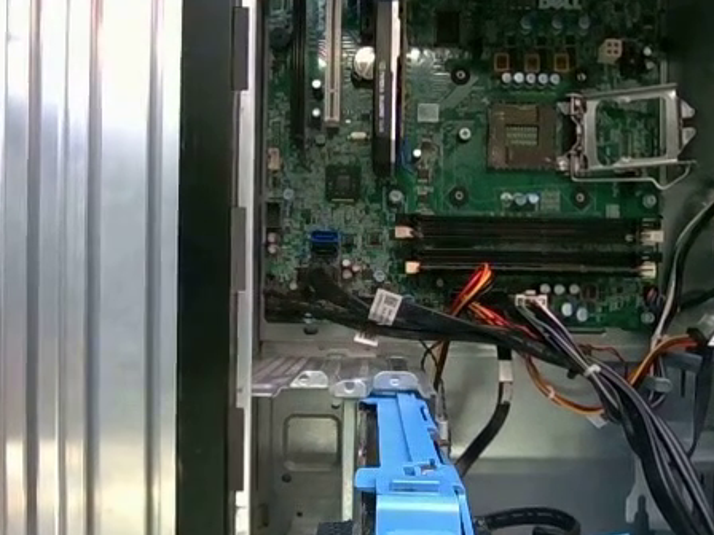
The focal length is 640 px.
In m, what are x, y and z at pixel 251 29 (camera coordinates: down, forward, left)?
(-0.090, 0.243, 0.040)

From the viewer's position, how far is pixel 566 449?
400 mm

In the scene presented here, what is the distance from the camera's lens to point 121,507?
0.406 metres

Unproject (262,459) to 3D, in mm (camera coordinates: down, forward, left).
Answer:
(122, 398, 60)

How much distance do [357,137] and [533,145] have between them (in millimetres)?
108

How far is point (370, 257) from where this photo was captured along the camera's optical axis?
0.390 m

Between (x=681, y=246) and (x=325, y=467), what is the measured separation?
0.260m

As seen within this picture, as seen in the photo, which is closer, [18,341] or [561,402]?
[561,402]

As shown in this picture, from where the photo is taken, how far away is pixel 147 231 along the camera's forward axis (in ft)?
1.348

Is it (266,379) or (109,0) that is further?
(109,0)

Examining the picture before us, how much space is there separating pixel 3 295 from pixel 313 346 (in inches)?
8.04

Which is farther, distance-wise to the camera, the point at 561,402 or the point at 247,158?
the point at 561,402

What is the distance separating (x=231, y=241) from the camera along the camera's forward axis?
0.238 meters

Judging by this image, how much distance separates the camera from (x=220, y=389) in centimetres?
23.3

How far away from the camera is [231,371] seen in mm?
236

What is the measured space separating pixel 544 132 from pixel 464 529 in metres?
0.311

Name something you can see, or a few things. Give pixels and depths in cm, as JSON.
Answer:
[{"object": "disk", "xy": [413, 503], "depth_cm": 12.7}]

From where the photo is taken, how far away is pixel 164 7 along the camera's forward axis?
0.418 m
